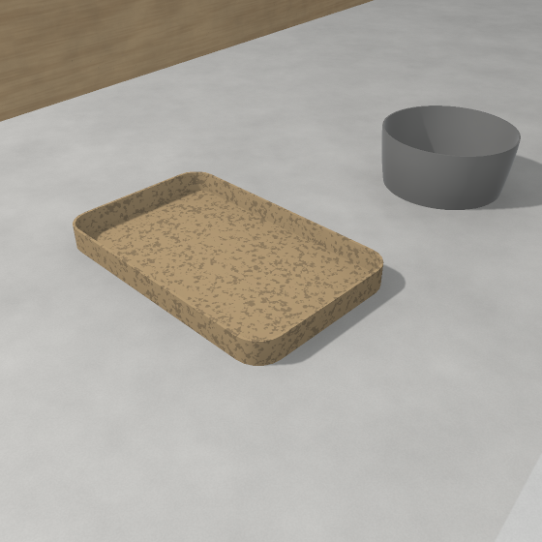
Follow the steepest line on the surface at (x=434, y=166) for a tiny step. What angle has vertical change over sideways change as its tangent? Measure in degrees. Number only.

86

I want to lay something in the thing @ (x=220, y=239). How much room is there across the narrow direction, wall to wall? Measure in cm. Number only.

10.8

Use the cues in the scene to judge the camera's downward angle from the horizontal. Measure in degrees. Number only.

34

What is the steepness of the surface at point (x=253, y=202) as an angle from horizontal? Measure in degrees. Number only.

90

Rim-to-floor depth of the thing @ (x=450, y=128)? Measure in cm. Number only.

4.0

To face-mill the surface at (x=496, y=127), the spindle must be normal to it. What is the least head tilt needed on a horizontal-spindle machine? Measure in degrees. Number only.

3

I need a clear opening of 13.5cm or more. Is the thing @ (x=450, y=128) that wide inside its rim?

no

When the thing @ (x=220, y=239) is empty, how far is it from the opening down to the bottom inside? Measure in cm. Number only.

1.4

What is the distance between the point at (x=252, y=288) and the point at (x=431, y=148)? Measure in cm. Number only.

23.5

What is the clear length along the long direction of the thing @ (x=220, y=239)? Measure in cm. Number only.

17.4

